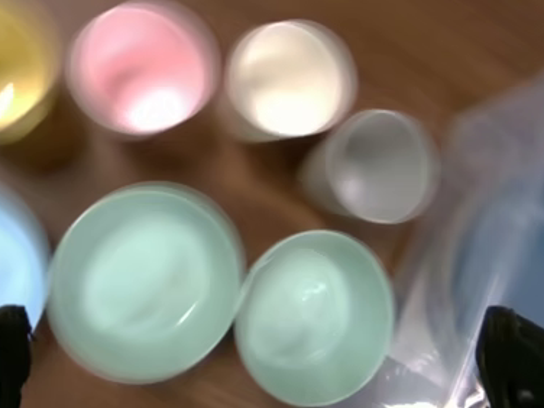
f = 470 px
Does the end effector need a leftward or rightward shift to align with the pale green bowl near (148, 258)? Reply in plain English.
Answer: Horizontally, the pale green bowl near (148, 258) is offset from the gripper to the left.
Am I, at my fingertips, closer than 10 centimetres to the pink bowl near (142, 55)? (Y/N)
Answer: N.
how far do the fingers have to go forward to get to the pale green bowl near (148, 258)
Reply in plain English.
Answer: Looking down the gripper's axis, the fingertips are behind the pale green bowl near (148, 258) by 20.6 centimetres.
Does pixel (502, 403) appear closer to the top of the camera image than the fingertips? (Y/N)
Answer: N.
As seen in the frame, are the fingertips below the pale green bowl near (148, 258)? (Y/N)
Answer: Y.
